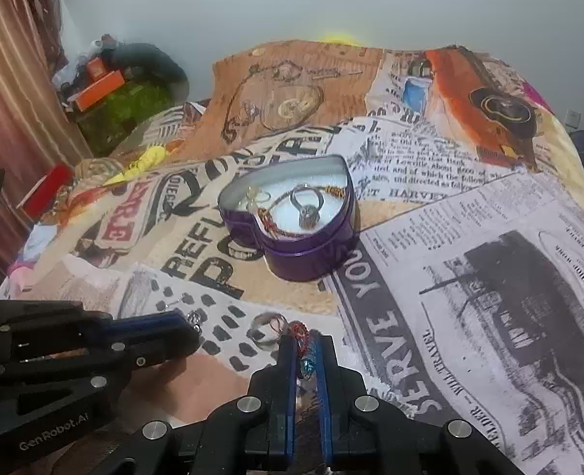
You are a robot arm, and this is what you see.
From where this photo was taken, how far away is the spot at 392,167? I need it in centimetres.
24.7 centimetres or so.
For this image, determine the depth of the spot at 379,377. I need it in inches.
Somewhere near 5.0 inches.
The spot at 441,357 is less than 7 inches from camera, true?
yes
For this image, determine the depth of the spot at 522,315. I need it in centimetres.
Close to 12.6 centimetres.
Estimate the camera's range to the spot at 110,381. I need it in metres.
0.090 metres, roughly.
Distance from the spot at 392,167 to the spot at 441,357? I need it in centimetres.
Around 17.0 centimetres, point to point.
